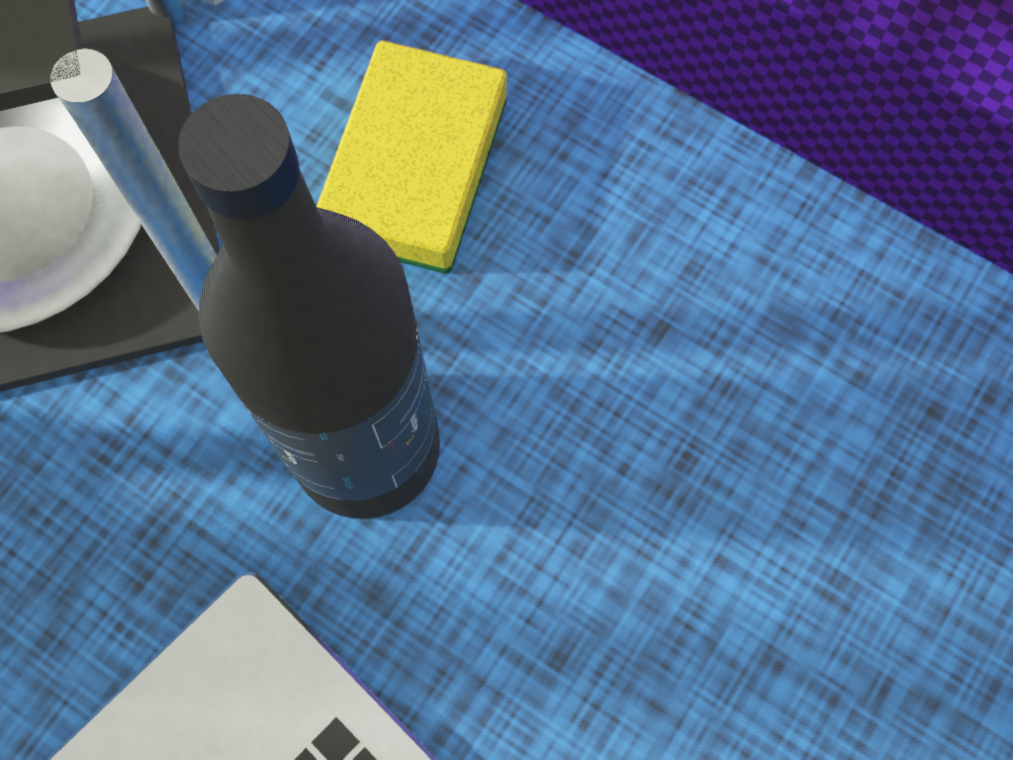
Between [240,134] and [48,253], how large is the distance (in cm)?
34.8

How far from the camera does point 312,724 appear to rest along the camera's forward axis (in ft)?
1.832

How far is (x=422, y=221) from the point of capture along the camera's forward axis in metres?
0.622

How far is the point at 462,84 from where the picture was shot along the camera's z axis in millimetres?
648

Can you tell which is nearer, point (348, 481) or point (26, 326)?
point (348, 481)

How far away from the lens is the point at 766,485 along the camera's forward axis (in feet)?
1.987

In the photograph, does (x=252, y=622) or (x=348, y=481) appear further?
(x=252, y=622)

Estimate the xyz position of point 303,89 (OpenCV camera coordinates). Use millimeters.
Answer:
(-114, -163, 681)

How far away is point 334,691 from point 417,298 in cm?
20.5

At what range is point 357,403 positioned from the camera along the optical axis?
44.1 cm

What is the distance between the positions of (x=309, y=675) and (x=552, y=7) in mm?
613

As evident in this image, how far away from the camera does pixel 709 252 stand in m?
0.647

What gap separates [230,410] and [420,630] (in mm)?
149

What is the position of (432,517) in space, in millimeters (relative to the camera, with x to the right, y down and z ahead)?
(-37, 68, 602)

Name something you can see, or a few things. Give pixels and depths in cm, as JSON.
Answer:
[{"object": "sponge", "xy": [416, 150], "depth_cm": 63.5}]

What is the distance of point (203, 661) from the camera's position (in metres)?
0.568

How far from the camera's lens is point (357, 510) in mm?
583

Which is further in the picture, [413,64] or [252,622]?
[413,64]
